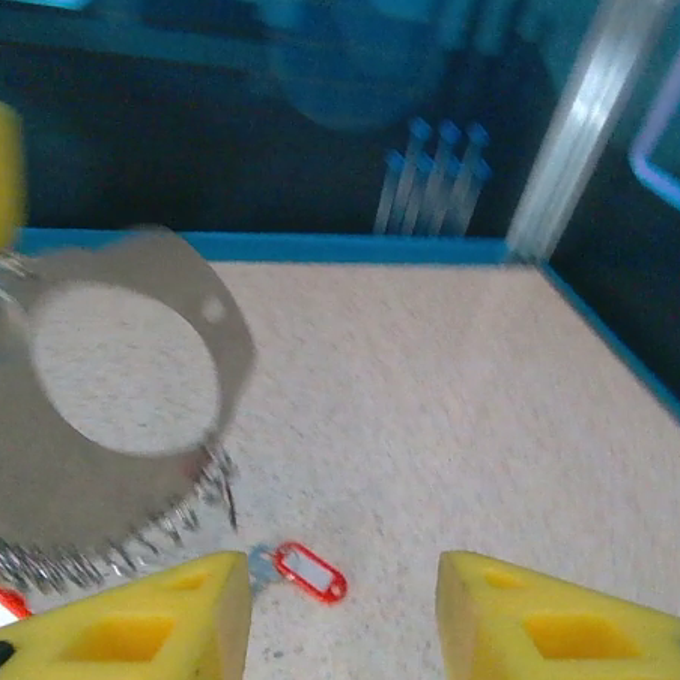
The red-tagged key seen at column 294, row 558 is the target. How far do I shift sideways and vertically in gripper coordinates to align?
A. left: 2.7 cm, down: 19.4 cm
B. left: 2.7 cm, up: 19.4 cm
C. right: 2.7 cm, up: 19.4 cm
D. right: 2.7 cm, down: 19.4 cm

A. left: 2.7 cm, down: 19.4 cm

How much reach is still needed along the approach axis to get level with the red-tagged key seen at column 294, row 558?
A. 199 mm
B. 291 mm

A. 199 mm

